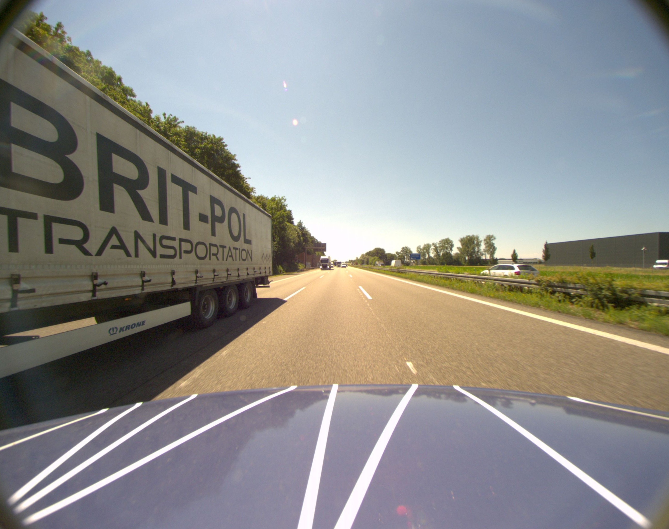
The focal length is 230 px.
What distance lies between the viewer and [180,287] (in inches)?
190

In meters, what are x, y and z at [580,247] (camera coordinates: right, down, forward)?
(82.67, -6.71, 79.21)

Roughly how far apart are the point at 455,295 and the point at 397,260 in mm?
55072

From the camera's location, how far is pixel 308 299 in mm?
11058

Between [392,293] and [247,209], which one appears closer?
[247,209]

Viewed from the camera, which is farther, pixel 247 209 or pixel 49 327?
pixel 247 209

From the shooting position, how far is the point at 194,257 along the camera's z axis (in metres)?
5.27

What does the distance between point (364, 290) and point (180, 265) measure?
34.8 feet

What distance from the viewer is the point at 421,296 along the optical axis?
1148 centimetres

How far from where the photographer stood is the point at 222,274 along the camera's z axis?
6435 mm

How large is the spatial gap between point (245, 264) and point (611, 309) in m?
11.3

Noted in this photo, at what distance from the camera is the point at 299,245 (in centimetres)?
6488

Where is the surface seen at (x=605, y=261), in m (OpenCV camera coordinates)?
(82.60, -1.83, 71.98)

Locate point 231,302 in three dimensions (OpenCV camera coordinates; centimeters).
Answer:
(-324, 111, 728)

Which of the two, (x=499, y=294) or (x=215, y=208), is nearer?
(x=215, y=208)

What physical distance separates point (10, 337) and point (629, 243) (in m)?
107

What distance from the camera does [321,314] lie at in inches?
308

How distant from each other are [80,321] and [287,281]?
19.7 metres

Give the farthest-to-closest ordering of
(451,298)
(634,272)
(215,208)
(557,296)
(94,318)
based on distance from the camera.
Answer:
(634,272), (451,298), (557,296), (215,208), (94,318)

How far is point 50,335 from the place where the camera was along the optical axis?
3.12 meters

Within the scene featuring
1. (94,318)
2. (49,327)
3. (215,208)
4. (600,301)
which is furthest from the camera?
(600,301)

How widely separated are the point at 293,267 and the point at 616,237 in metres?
93.6

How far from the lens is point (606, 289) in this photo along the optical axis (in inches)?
260
